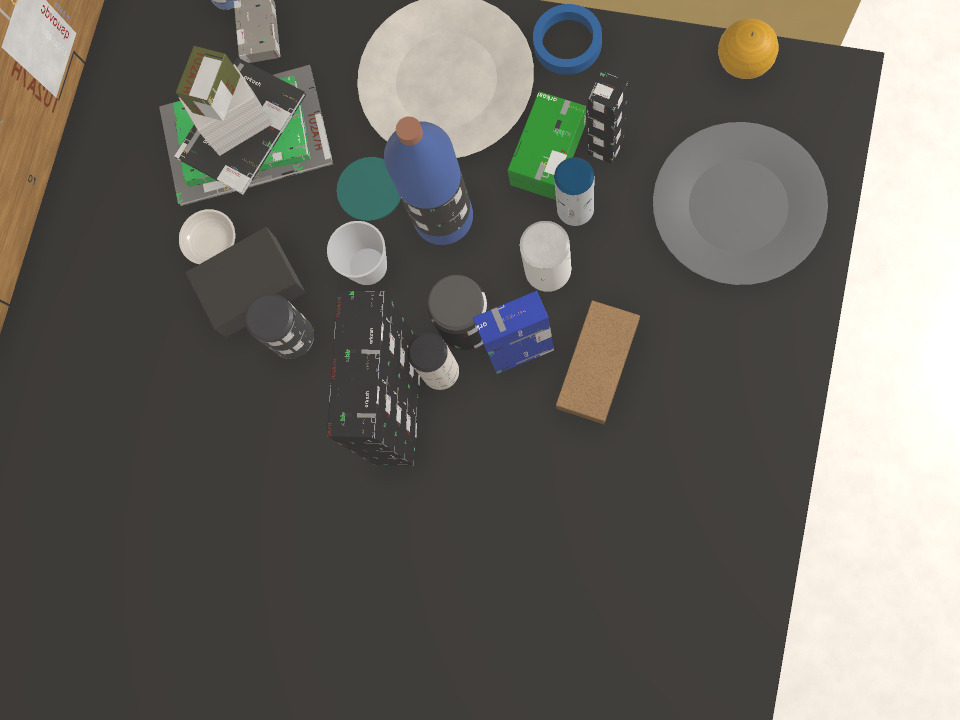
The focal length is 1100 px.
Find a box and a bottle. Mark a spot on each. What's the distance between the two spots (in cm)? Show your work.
Box: pixel (208, 83), depth ~ 146.3 cm
Bottle: pixel (429, 180), depth ~ 136.2 cm
Difference in the image plane ~ 33.2 cm
Depth difference = 146.3 - 136.2 = 10.1 cm
Distance = sqrt(difference in the image plane**2 + depth difference**2) = sqrt(33.2**2 + 10.1**2) = 34.7 cm
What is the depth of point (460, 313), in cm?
144.0
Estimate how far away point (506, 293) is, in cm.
157.0
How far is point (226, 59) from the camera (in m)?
1.478
